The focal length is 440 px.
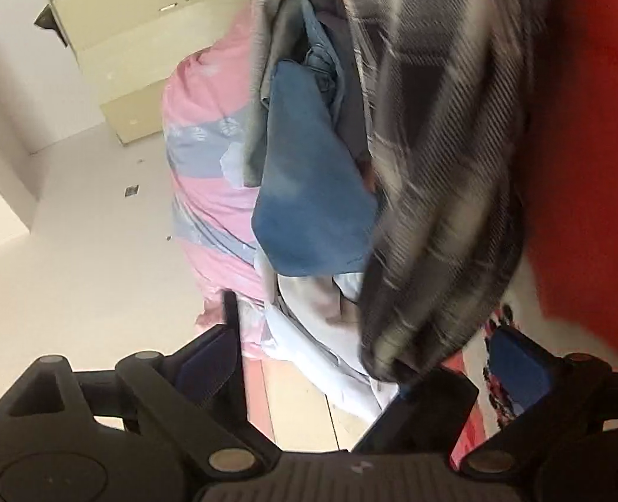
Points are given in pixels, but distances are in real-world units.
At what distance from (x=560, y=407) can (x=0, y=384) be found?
8.467ft

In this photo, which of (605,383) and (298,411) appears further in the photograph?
(298,411)

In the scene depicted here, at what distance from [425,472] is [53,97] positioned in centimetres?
317.3

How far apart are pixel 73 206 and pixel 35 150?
538 millimetres

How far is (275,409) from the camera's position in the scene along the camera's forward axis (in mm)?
1406

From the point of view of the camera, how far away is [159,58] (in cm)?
211.4

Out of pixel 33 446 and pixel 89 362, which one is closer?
pixel 33 446

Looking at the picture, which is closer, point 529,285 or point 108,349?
point 529,285

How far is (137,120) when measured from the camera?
2.353 m

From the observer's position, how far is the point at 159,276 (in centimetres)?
217.0

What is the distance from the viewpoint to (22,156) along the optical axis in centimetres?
227.3

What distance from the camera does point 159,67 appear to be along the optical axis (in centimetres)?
215.4

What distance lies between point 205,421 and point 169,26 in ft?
7.801

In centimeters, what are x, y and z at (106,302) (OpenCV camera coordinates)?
(-106.9, 27.2, 212.9)

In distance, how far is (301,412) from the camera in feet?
4.498

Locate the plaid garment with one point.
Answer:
(442, 115)

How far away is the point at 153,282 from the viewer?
2.150 m

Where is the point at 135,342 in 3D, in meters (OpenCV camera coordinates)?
(-0.826, 0.429, 1.933)
